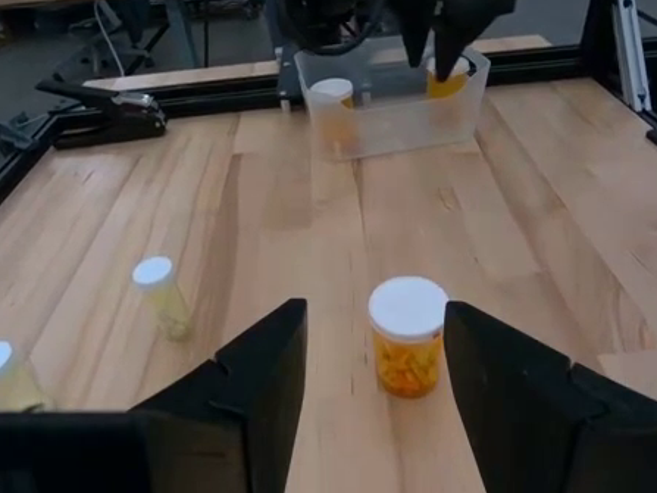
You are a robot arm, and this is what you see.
Operator: Can you tell if the surface at (72,302) is more than 900 mm away from the camera?
Robot: Nope
Operator: Let me know the depth of the surface at (84,392).
Robot: 324 mm
Operator: What's the camera depth reading for the surface at (303,218)?
Robot: 449 mm
